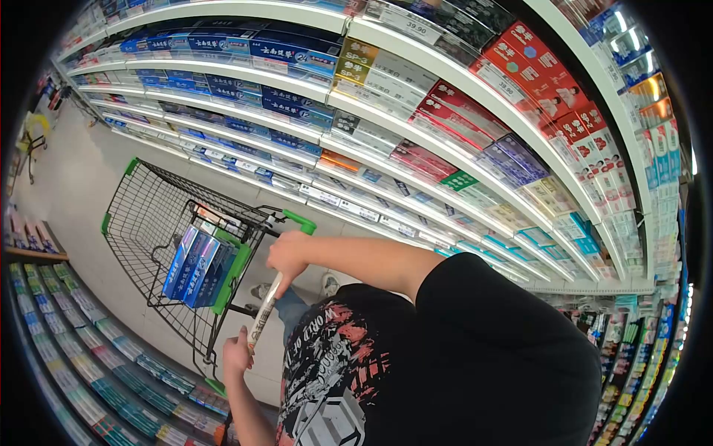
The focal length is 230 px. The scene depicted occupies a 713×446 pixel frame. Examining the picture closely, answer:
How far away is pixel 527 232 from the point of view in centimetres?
79.3

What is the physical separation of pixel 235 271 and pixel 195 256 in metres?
0.169

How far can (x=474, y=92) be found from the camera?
0.337 meters

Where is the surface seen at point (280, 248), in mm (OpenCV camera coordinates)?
(-160, 36, 474)

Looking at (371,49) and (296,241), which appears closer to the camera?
(371,49)

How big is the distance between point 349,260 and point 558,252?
1.095m

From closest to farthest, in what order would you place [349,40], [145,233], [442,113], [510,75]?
1. [510,75]
2. [349,40]
3. [442,113]
4. [145,233]

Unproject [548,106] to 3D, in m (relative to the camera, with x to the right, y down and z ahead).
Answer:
(0.370, -0.240, 0.267)

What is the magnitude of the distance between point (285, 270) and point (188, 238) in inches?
12.15

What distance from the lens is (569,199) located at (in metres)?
0.471

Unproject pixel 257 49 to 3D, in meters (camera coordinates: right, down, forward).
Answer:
(-0.228, -0.424, 0.370)

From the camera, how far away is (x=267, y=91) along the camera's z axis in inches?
21.07

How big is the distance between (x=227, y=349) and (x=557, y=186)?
38.63 inches

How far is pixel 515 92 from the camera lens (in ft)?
0.934

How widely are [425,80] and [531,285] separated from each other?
5.550ft

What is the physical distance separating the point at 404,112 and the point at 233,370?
70.9 cm

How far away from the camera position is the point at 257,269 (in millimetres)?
1278

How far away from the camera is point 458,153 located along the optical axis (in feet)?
1.768

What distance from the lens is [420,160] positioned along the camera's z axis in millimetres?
655

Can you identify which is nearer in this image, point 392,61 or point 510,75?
point 510,75

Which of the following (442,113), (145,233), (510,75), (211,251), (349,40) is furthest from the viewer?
(145,233)

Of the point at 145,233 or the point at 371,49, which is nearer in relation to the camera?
the point at 371,49

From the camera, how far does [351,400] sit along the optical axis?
0.213 metres
